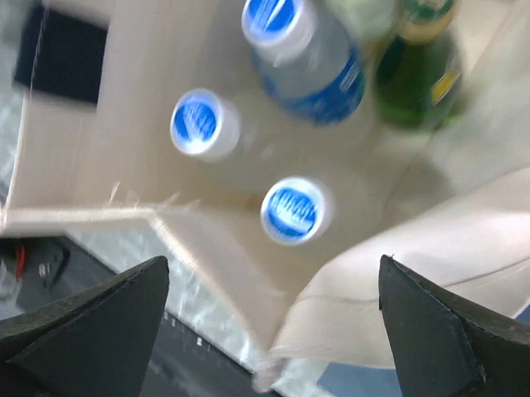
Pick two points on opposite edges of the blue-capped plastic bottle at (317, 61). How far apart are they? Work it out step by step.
Real span ≈ 5.8 cm
Edges: (261, 81), (357, 48)
Apparent span = √((357 − 261)² + (81 − 48)²) = 102 px
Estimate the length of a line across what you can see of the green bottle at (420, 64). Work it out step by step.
Real span ≈ 5.2 cm
Edges: (378, 64), (460, 64)
Apparent span = 460 − 378 = 82 px
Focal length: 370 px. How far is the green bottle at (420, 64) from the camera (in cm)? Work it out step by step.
Depth = focal length × real span ÷ apparent span = 370 × 5.2 ÷ 82 = 23.5 cm
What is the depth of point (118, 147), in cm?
18.6
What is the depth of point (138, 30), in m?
0.171
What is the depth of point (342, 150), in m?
0.352
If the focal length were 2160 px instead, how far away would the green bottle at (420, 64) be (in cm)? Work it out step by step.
Depth = focal length × real span ÷ apparent span = 2160 × 5.2 ÷ 82 = 137.0 cm
